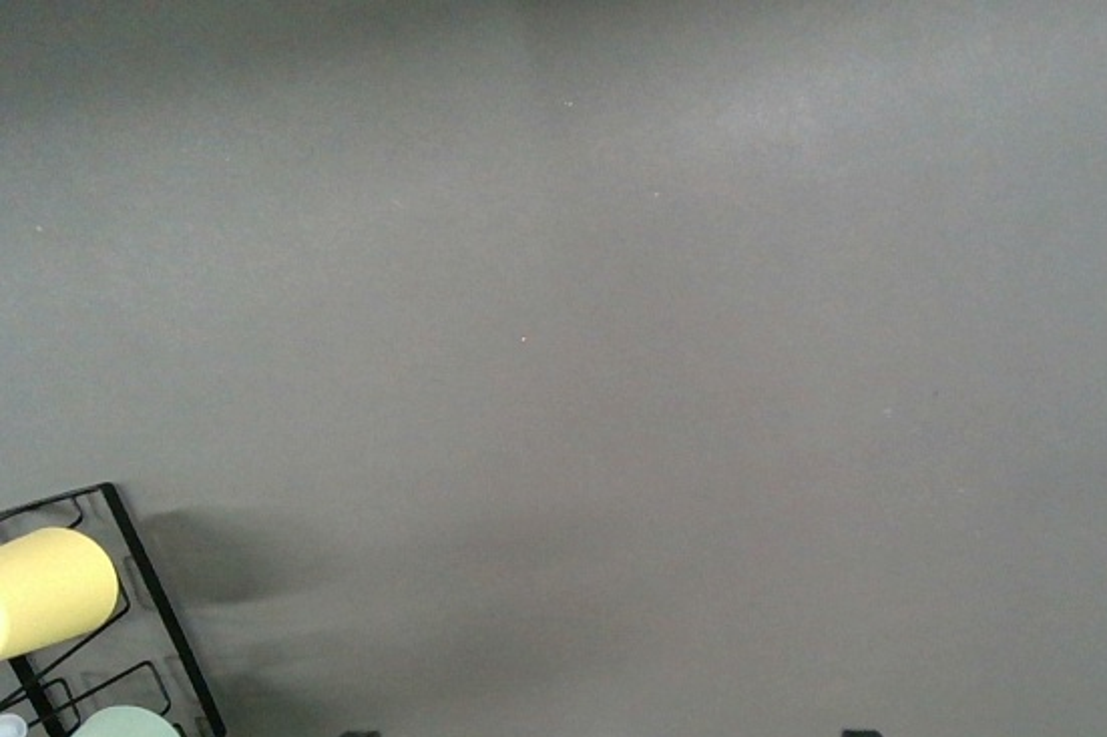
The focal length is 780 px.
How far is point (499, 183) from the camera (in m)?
0.52
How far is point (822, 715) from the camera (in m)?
0.64
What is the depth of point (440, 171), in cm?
51.9
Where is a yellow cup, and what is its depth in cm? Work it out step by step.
Pixel: (61, 587)
Edge pixels: (59, 529), (59, 641)
Apparent size = 641 − 529 = 112 px
True size ≈ 7.6 cm
Distance from the camera = focal length × true size ÷ apparent size = 780 × 7.6 ÷ 112 = 52.9 cm
